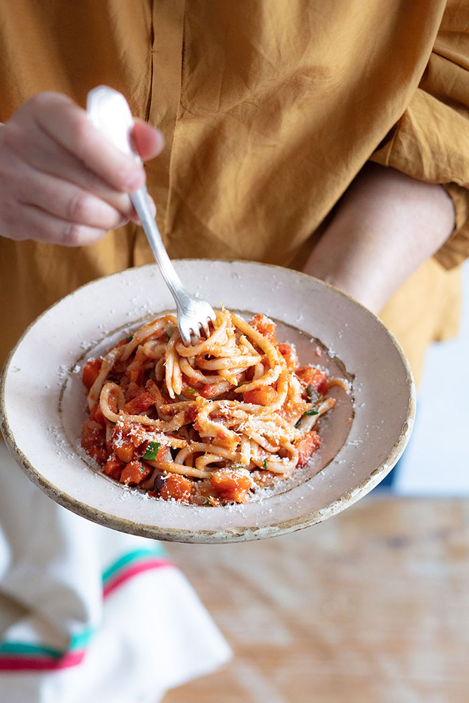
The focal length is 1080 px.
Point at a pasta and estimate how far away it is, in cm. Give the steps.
Position in the image: (204, 410)
Opposite edges: (86, 421), (335, 402)
Size in pixels = sqrt((335 - 86)**2 + (421 - 402)**2) = 250 px
True size ~ 17.3 cm
Distance from the camera = focal length * true size / size in pixels = 1080 * 17.3 / 250 = 74.7 cm
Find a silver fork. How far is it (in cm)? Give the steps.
Position in the image: (120, 134)
Opposite edges: (99, 86), (198, 337)
Size in pixels = sqrt((198 - 99)**2 + (337 - 86)**2) = 270 px
True size ~ 16.6 cm
Distance from the camera = focal length * true size / size in pixels = 1080 * 16.6 / 270 = 66.4 cm
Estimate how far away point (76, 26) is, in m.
0.778
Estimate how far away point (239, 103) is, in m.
0.805
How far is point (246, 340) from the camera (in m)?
0.782
